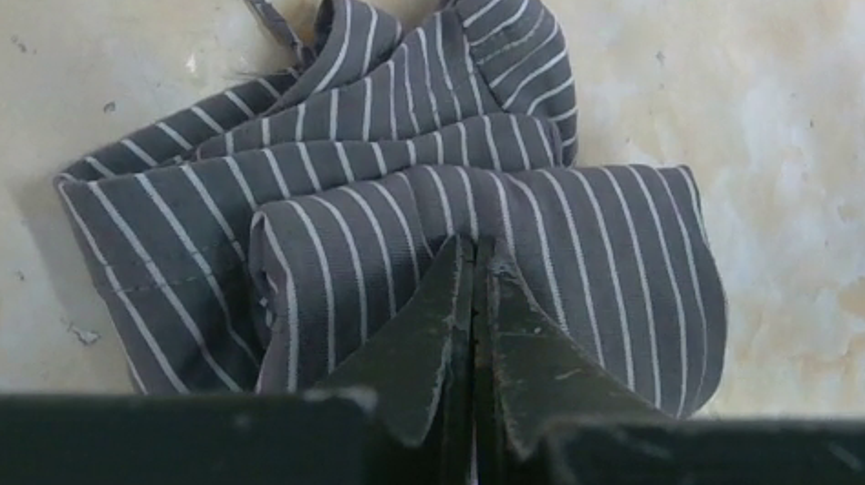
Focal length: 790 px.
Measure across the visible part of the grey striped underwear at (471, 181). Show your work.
True size ≈ 12.1 cm
Opposite edges: (72, 165), (696, 191)
Size in the image = √((696 - 72)² + (191 - 165)²) = 625 px
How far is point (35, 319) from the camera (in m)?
0.13
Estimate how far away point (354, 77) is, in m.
0.16
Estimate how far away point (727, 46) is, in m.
0.24
